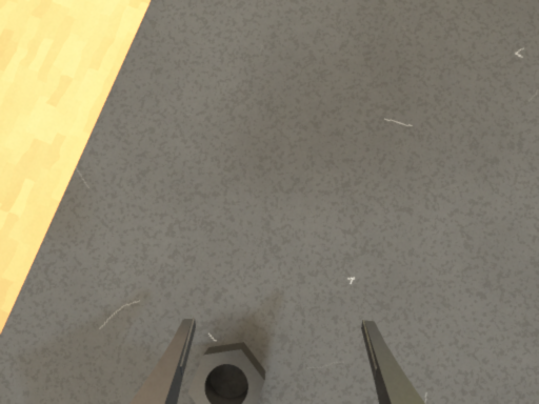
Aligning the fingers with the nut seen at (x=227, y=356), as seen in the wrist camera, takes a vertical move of 4.7 cm down.
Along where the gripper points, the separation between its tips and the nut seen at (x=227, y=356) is 2.5 cm.
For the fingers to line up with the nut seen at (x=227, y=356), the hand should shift 2.4 cm to the left.
